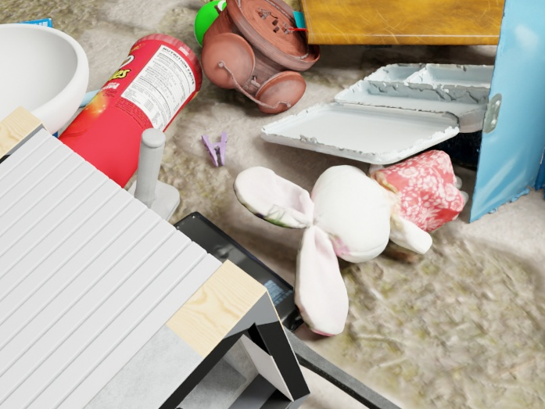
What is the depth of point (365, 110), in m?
0.65
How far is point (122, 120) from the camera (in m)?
0.66
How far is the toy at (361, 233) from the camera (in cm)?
59.4
